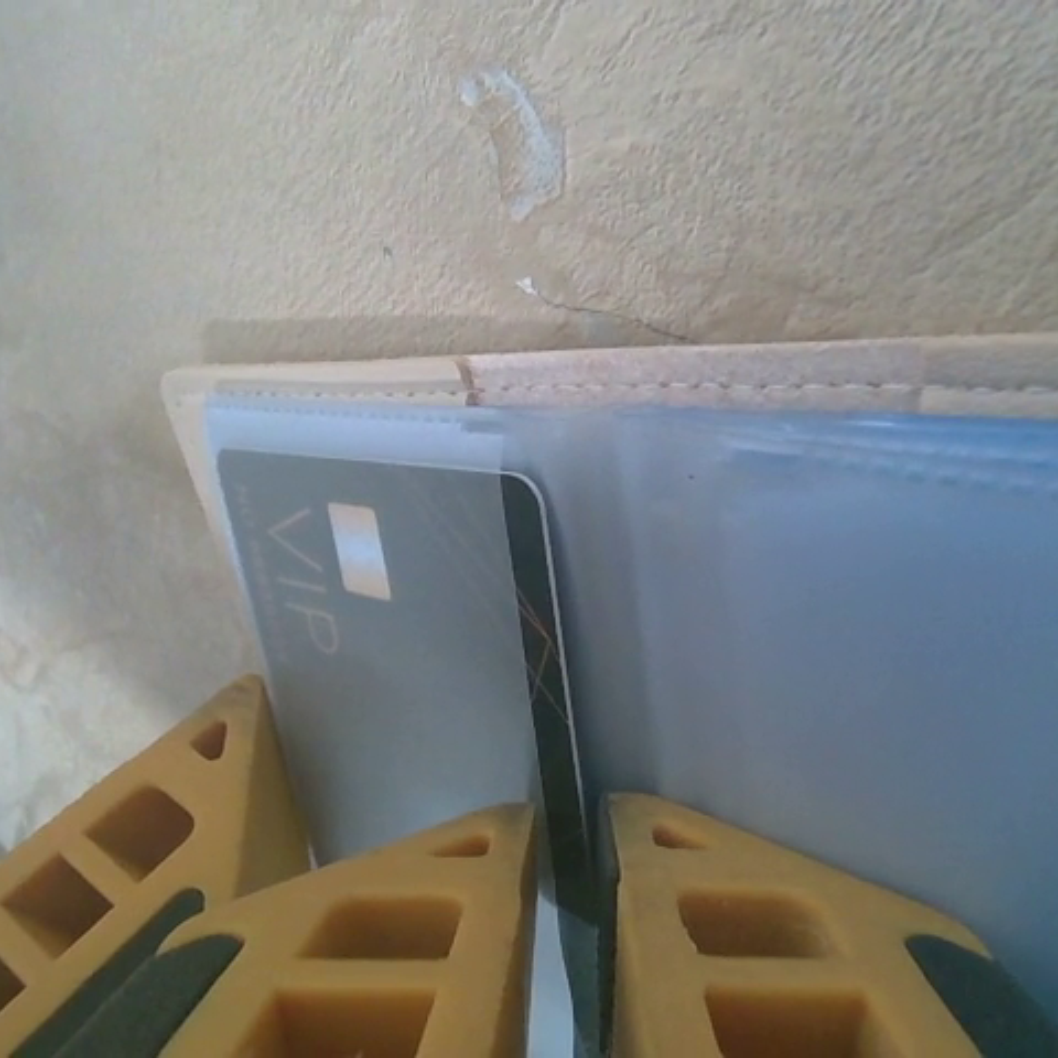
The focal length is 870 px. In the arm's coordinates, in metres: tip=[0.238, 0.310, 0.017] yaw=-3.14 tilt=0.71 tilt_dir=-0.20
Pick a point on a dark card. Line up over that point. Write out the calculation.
Dark card: at (547, 662)
Going straight down, the gripper lands at: (574, 836)
Offset right in the picture ≈ -0.003 m
Offset up in the picture ≈ 0.021 m
Picture right, in the arm's axes = (cos(yaw), sin(yaw)) = (cos(-3.14), sin(-3.14)) = (-1.000, -0.002)
Picture up, in the arm's axes = (-sin(yaw), cos(yaw)) = (0.002, -1.000)
Move = offset right × picture right + offset up × picture up = -0.003 × (-1.000, -0.002) + 0.021 × (0.002, -1.000) = (0.003, -0.021) m
New position = tip + move = (0.238, 0.310) + (0.003, -0.021) = (0.241, 0.289) m
Distance to move = √(0.003² + (-0.021)²) = 0.021 m
Lined up to begin with (within 0.02 m)? 0.021 ≥ 0.02, so no
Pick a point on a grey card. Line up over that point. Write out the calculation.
Grey card: at (386, 662)
Going straight down, the gripper lands at: (574, 836)
Offset right in the picture ≈ -0.026 m
Offset up in the picture ≈ 0.014 m
Picture right, in the arm's axes = (cos(yaw), sin(yaw)) = (cos(-3.14), sin(-3.14)) = (-1.000, -0.002)
Picture up, in the arm's axes = (-sin(yaw), cos(yaw)) = (0.002, -1.000)
Move = offset right × picture right + offset up × picture up = -0.026 × (-1.000, -0.002) + 0.014 × (0.002, -1.000) = (0.026, -0.014) m
New position = tip + move = (0.238, 0.310) + (0.026, -0.014) = (0.264, 0.296) m
Distance to move = √(0.026² + (-0.014)²) = 0.030 m
Lined up to begin with (within 0.02 m)? 0.030 ≥ 0.02, so no
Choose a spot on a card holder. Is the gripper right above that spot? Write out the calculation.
Card holder: at (926, 662)
Going straight down, the gripper lands at: (574, 836)
Offset right in the picture ≈ 0.033 m
Offset up in the picture ≈ 0.032 m
Picture right, in the arm's axes = (cos(yaw), sin(yaw)) = (cos(-3.14), sin(-3.14)) = (-1.000, -0.002)
Picture up, in the arm's axes = (-sin(yaw), cos(yaw)) = (0.002, -1.000)
Move = offset right × picture right + offset up × picture up = 0.033 × (-1.000, -0.002) + 0.032 × (0.002, -1.000) = (-0.033, -0.032) m
New position = tip + move = (0.238, 0.310) + (-0.033, -0.032) = (0.205, 0.278) m
Distance to move = √((-0.033)² + (-0.032)²) = 0.046 m
Lined up (within 0.02 m)? 0.046 ≥ 0.02, so no
